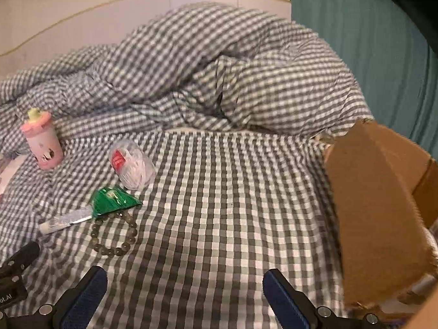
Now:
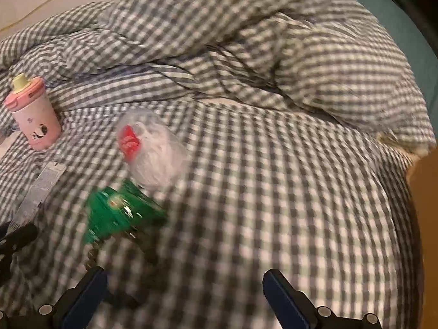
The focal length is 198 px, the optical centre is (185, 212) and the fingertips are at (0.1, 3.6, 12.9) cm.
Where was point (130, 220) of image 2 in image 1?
[119, 205]
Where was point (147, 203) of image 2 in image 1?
[130, 196]
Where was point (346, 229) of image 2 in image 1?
[273, 211]
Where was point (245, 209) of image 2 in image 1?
[191, 196]
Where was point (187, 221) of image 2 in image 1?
[154, 205]
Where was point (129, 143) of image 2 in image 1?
[118, 161]
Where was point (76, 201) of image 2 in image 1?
[83, 200]
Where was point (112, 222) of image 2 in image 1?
[108, 206]
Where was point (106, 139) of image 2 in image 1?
[100, 161]
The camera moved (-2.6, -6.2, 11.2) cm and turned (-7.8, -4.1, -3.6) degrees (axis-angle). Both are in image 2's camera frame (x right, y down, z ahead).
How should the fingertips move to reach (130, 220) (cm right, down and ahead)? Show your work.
Match in image 1: (119, 205)
Lens distortion: small
Corrected for the turn = (119, 205) rotated by (7.8, 4.1, 3.6) degrees = (135, 174)
Disparity in y = 174 − 220 = -46 px
Pixels from centre = 174 − 212 = -38 px
Depth = (focal length × move down − pixels from centre × move ahead) / disparity = (198 × (-6.2) − (-38) × 11.2) / (-46) = (-1227.6 − (-425.6)) / (-46) = -802 / (-46) = 17.4 cm
Right of the camera ≈ -5.1 cm
Down from the camera ≈ 0.7 cm
Offset = (right, down, depth) − fingertips = (-5.1, 0.7, 17.4) − (0.1, 3.6, 12.9) = (-5.2, -2.9, 4.5) cm
If I closed now, would that point be between the fingertips? no
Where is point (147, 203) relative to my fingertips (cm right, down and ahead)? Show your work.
Match in image 1: (130, 196)
Lens distortion: small
Corrected for the turn = (130, 196) rotated by (7.8, 4.1, 3.6) degrees = (146, 166)
Disparity in y = 166 − 203 = -37 px
Pixels from centre = 166 − 212 = -46 px
Depth = (focal length × move down − pixels from centre × move ahead) / disparity = (198 × (-6.2) − (-46) × 11.2) / (-37) = (-1227.6 − (-515.2)) / (-37) = -712.4 / (-37) = 19.3 cm
Right of the camera = (x − centre x) × depth / focal length = (147 − 185) × 19.3 / 198 = -3.7 cm
Down from the camera = (y − centre y) × depth / focal length = (203 − 212) × 19.3 / 198 = -0.9 cm
Offset = (right, down, depth) − fingertips = (-3.7, -0.9, 19.3) − (0.1, 3.6, 12.9) = (-3.8, -4.5, 6.4) cm
If I closed now, would that point be between the fingertips? no
